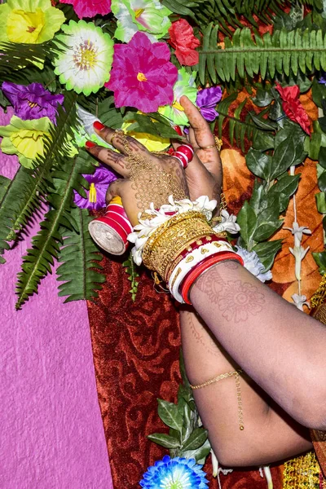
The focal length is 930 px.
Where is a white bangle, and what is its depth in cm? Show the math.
Pixel: (192, 263)
Edge pixels: (169, 288), (226, 241)
Size in the image = √((226 − 169)² + (288 − 241)²) = 74 px
True size ≈ 6.8 cm
Distance from the camera = focal length × true size / size in the image = 930 × 6.8 / 74 = 85.5 cm
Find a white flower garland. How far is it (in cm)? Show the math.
Pixel: (166, 215)
Edge pixels: (128, 235), (226, 211)
Size in the image = √((226 − 128)² + (235 − 211)²) = 101 px
True size ≈ 9.9 cm
Distance from the camera = focal length × true size / size in the image = 930 × 9.9 / 101 = 91.2 cm
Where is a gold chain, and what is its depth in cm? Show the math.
Pixel: (150, 178)
Edge pixels: (115, 133), (166, 201)
Size in the image = √((166 − 115)² + (201 − 133)²) = 85 px
True size ≈ 8.7 cm
Distance from the camera = focal length × true size / size in the image = 930 × 8.7 / 85 = 95.2 cm
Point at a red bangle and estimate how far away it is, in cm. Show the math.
Pixel: (203, 268)
Edge pixels: (180, 289), (231, 252)
Size in the image = √((231 − 180)² + (289 − 252)²) = 63 px
True size ≈ 5.8 cm
Distance from the camera = focal length × true size / size in the image = 930 × 5.8 / 63 = 85.6 cm
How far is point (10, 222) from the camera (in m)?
0.993
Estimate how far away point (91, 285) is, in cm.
108.5
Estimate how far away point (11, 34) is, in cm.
97.1
